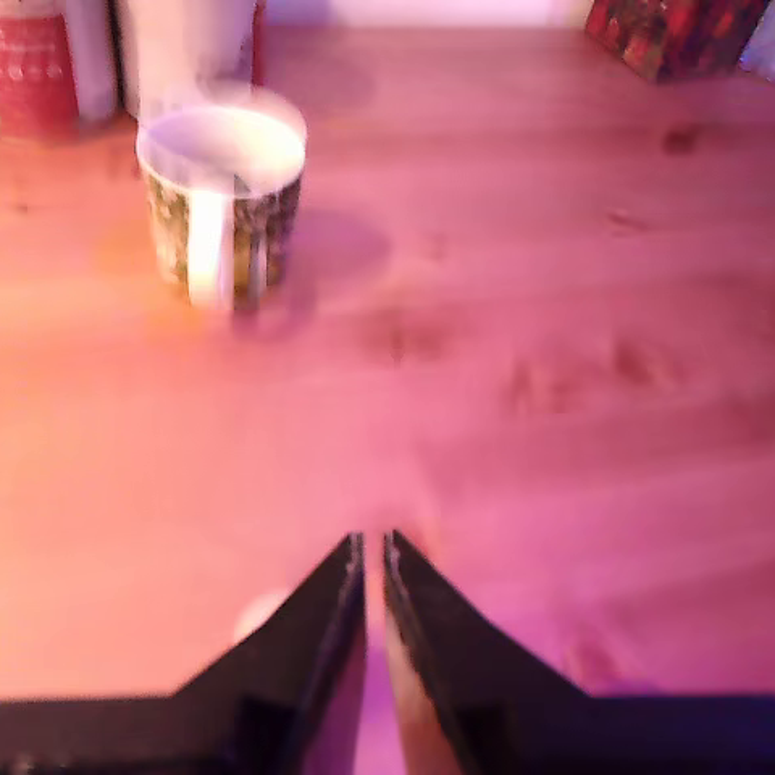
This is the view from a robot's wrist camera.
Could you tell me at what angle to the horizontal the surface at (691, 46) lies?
around 85°

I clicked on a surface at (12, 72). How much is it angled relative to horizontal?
around 89°

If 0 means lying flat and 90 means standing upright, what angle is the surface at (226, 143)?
around 77°

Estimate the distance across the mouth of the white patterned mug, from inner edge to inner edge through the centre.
around 0.077 meters

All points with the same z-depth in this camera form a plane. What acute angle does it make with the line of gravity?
around 47°

